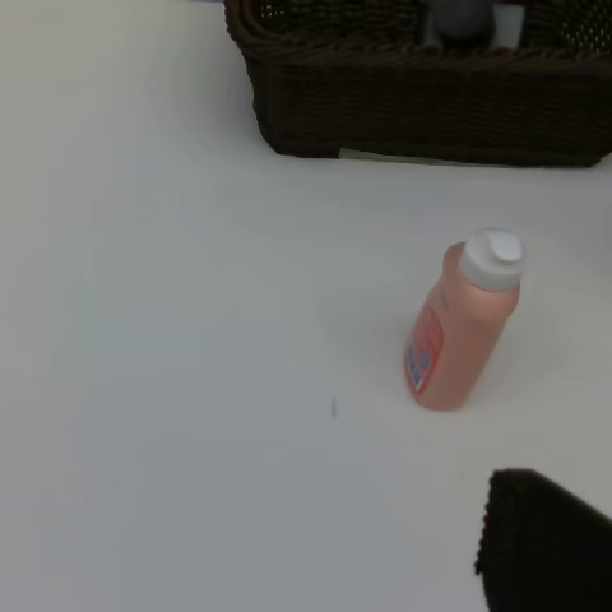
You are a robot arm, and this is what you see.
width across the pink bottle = 38 millimeters
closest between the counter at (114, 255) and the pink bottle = the pink bottle
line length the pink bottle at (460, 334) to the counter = 217 millimeters
